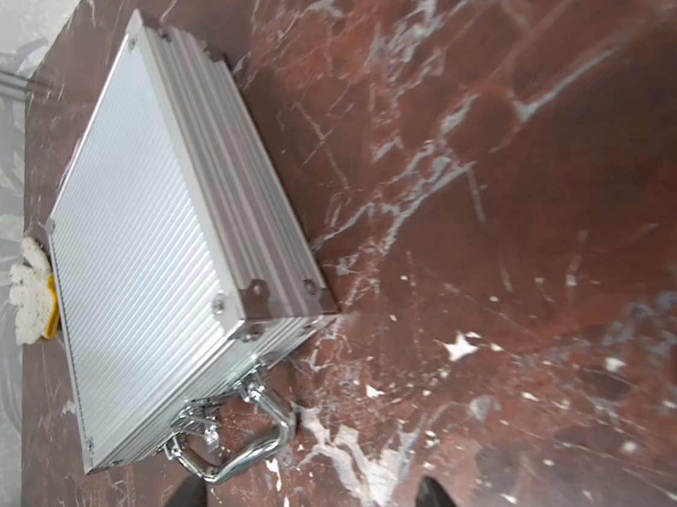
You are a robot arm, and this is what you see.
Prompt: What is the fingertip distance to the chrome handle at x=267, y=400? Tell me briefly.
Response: The chrome handle at x=267, y=400 is located 13.5 cm from the end effector's fingertips.

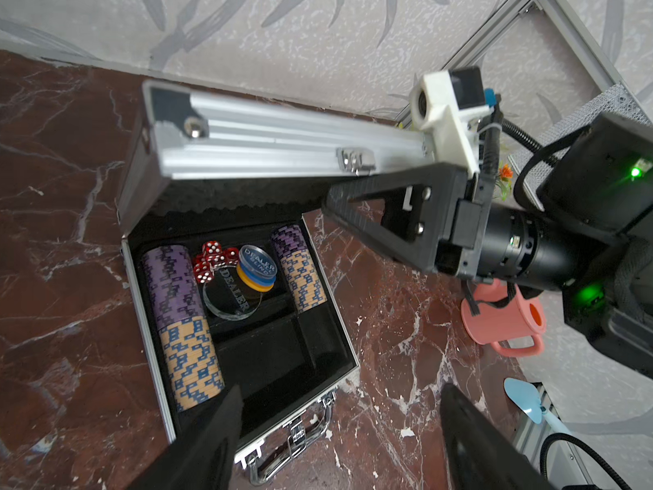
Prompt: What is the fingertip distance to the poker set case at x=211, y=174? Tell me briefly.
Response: The poker set case at x=211, y=174 is located 9.6 cm from the end effector's fingertips.

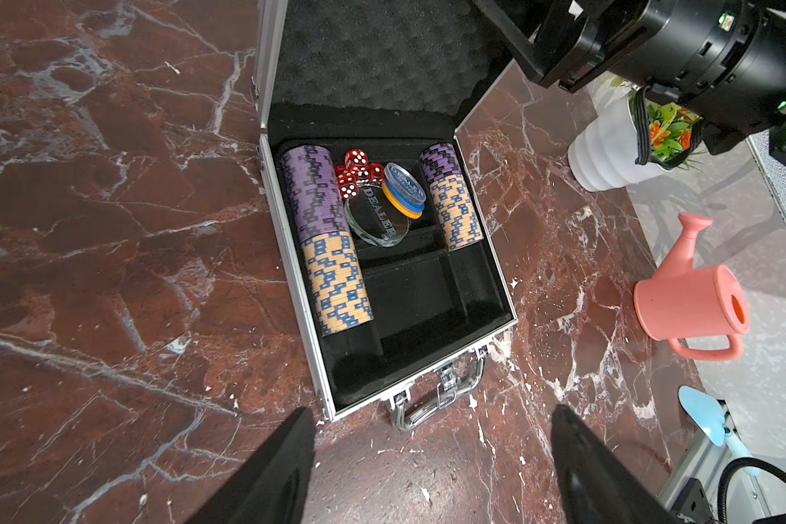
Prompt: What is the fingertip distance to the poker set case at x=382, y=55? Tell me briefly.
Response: The poker set case at x=382, y=55 is located 23.8 cm from the end effector's fingertips.

